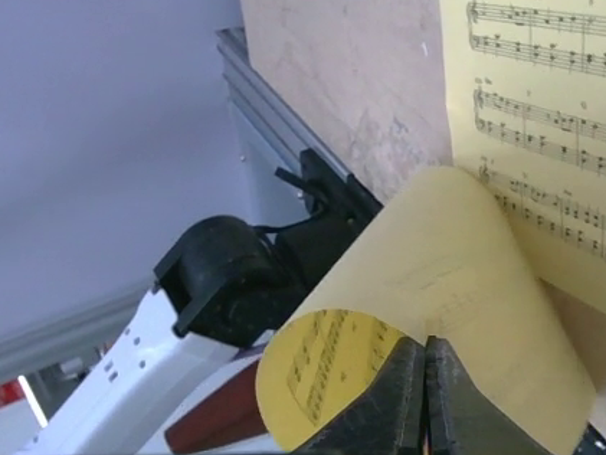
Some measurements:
Depth-wise, of pixel column 356, row 62 and pixel column 428, row 22, the nearer is pixel column 428, row 22.
The 3D distance between pixel column 428, row 22 and pixel column 514, row 61 comes to 0.071 m.
Of pixel column 514, row 61 and pixel column 336, row 203, the more remote from the camera is pixel column 336, row 203.
The scene depth at pixel column 330, row 192 is 0.524 m.
The straight-line distance between pixel column 560, row 308 and pixel column 223, row 329 is 0.241 m.
The camera sees pixel column 560, row 308 at a depth of 0.308 m.
